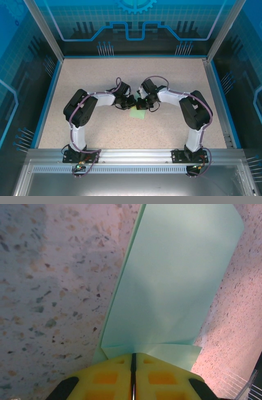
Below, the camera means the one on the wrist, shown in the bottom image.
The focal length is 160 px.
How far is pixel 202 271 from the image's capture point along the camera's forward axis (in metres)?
0.11

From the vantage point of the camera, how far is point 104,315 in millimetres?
72

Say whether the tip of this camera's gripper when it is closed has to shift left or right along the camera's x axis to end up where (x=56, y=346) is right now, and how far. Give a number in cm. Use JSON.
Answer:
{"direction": "left", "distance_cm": 3.0}

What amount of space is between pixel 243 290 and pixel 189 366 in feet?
0.36

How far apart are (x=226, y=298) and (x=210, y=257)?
0.07 metres

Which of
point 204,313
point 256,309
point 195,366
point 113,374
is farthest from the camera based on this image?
point 256,309

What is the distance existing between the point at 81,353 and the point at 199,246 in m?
0.09

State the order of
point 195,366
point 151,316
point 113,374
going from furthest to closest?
1. point 195,366
2. point 151,316
3. point 113,374

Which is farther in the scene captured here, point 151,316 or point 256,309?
point 256,309

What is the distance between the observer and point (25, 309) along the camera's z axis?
0.05 m

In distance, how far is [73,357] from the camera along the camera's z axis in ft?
0.23

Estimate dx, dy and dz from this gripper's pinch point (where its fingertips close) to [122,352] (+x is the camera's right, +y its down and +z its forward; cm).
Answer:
(-0.6, -0.7, -0.6)

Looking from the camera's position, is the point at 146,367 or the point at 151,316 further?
the point at 151,316

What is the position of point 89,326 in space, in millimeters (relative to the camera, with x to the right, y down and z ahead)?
(-18, 11, 69)

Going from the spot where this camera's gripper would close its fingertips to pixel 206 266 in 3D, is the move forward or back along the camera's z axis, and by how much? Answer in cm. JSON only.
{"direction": "forward", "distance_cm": 1.8}

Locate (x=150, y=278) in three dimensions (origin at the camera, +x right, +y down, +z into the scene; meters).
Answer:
(0.010, -0.012, 0.081)

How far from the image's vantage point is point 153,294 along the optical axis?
3.41 inches

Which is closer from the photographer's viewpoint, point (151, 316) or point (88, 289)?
point (88, 289)

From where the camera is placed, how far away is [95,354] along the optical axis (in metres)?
0.08

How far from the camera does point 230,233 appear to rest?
4.70 inches

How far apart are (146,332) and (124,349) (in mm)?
17

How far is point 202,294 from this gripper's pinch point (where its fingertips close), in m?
0.07

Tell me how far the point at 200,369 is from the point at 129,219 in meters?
0.17

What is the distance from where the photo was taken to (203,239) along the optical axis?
9.9cm

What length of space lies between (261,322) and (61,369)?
388mm

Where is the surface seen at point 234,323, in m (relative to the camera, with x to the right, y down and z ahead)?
(0.133, 0.027, 0.203)

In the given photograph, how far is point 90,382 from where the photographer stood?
0.06m
